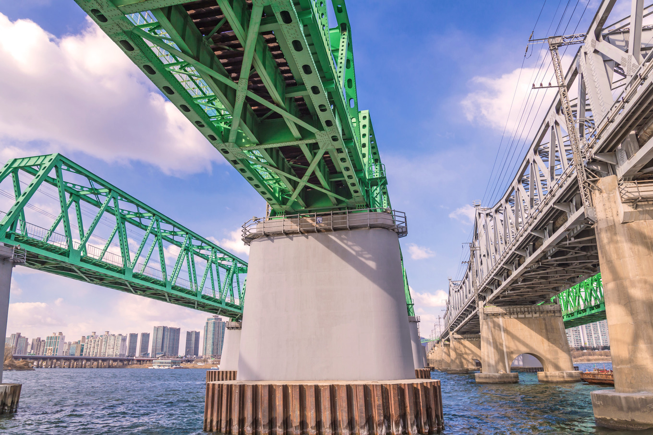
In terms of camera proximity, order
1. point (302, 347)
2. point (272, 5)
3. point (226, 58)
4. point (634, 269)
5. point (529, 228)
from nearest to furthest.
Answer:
1. point (272, 5)
2. point (226, 58)
3. point (634, 269)
4. point (302, 347)
5. point (529, 228)

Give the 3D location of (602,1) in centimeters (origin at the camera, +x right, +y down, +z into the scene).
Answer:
(1236, -968, 1836)

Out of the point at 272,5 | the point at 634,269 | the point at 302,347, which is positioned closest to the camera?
the point at 272,5

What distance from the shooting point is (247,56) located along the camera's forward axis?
1195 cm

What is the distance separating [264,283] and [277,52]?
39.8ft

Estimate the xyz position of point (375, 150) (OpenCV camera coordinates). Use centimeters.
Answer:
(368, -499, 3072)

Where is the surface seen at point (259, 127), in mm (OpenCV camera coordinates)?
(-2967, -3998, 18188)

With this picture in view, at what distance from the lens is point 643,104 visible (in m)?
15.0

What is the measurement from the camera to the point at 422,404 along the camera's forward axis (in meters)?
17.1

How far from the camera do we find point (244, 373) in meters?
21.0

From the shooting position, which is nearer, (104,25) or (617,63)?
(104,25)

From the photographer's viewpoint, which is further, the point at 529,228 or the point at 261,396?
the point at 529,228

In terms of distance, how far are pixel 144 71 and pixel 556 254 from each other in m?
28.9

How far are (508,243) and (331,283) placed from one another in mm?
24033

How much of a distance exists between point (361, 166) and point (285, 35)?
11767 millimetres

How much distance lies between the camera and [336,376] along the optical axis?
19.7m

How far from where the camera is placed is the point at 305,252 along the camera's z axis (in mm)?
22125

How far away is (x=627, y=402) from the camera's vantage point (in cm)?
1577

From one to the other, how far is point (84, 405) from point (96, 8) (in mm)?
34262

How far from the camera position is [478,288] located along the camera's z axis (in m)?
53.1

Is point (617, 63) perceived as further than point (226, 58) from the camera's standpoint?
Yes

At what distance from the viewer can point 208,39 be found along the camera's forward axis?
1313 centimetres

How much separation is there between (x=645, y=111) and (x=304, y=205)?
639 inches
